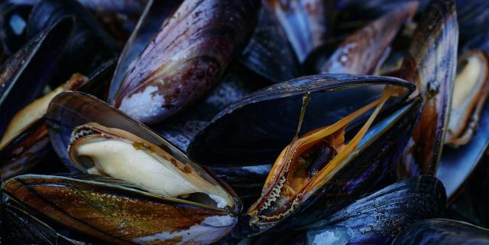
**Question:** Tell me the actual length of the mussel shell @ (280,117).
**Answer:** 60 mm end to end.

**Question:** What's the distance from my viewpoint to the mussel shell @ (280,117)?
**Answer:** 202 mm.

